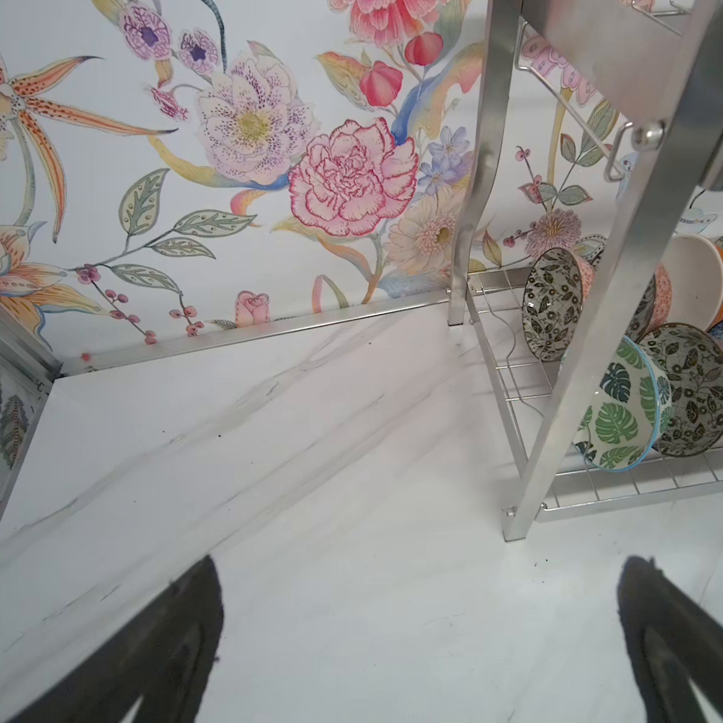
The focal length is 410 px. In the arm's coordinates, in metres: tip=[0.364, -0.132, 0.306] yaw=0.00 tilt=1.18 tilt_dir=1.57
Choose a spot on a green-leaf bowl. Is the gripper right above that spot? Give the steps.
Green-leaf bowl: at (621, 414)
Going straight down, the gripper lands at: (425, 684)
Gap right in the image ≈ 0.184 m
Gap up in the image ≈ 0.182 m
Image right, in the arm's axes = (cos(yaw), sin(yaw)) = (cos(0.00), sin(0.00)) = (1.000, 0.000)
Image up, in the arm's axes = (-sin(yaw), cos(yaw)) = (0.000, 1.000)
Move = gap right × image right + gap up × image up = 0.184 × (1.000, 0.000) + 0.182 × (0.000, 1.000) = (0.184, 0.182) m
New position = tip + move = (0.364, -0.132) + (0.184, 0.182) = (0.548, 0.050) m
Length of the move = √(0.184² + 0.182²) = 0.259 m
Lined up (within 0.02 m)? 0.259 ≥ 0.02, so no
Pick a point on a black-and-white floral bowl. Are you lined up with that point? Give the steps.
Black-and-white floral bowl: at (691, 388)
Going straight down, the gripper lands at: (425, 684)
Gap right in the image ≈ 0.239 m
Gap up in the image ≈ 0.189 m
Image right, in the arm's axes = (cos(yaw), sin(yaw)) = (cos(0.00), sin(0.00)) = (1.000, 0.000)
Image up, in the arm's axes = (-sin(yaw), cos(yaw)) = (0.000, 1.000)
Move = gap right × image right + gap up × image up = 0.239 × (1.000, 0.000) + 0.189 × (0.000, 1.000) = (0.239, 0.189) m
New position = tip + move = (0.364, -0.132) + (0.239, 0.189) = (0.603, 0.057) m
Length of the move = √(0.239² + 0.189²) = 0.305 m
Lined up (within 0.02 m)? 0.305 ≥ 0.02, so no
